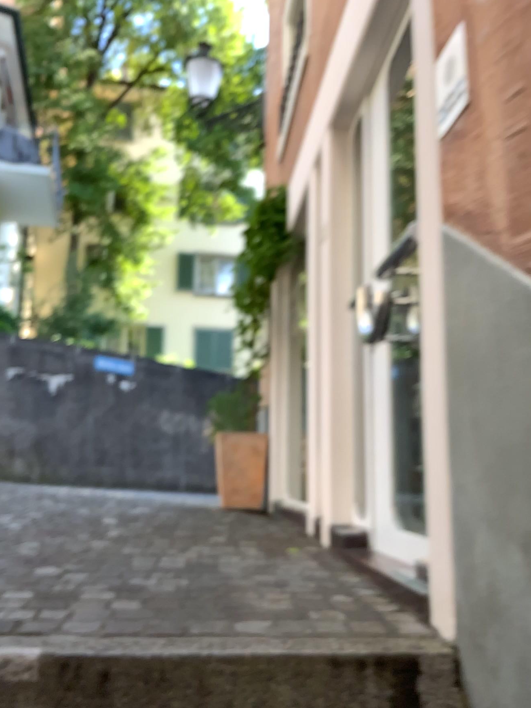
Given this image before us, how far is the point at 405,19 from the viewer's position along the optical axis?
93.7 inches

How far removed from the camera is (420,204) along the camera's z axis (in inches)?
71.2

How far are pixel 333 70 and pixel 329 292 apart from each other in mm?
1026

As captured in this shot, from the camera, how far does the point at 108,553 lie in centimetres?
252

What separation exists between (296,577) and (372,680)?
71 centimetres

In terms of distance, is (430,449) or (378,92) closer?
(430,449)

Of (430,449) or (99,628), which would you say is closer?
(99,628)

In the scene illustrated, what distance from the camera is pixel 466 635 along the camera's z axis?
4.69 feet

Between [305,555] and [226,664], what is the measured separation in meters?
1.17

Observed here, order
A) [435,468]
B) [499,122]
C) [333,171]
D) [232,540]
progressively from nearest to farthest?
[499,122] → [435,468] → [232,540] → [333,171]

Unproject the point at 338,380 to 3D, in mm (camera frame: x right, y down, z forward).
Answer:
(342, 122, 3080)

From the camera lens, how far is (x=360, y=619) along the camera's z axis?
1660 millimetres

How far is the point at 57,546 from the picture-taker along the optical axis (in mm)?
2637

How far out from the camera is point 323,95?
11.0 ft

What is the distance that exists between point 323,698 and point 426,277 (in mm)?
1040

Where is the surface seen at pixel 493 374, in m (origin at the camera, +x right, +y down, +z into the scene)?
(0.46, 0.04, 1.33)

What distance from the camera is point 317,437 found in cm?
319

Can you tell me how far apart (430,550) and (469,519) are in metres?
0.24

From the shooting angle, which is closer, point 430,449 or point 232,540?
point 430,449

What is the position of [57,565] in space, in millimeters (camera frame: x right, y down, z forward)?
(-712, 722, 2249)

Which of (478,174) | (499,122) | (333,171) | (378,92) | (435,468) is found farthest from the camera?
(333,171)

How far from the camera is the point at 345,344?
3.05 m

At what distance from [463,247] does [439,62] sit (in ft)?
1.85
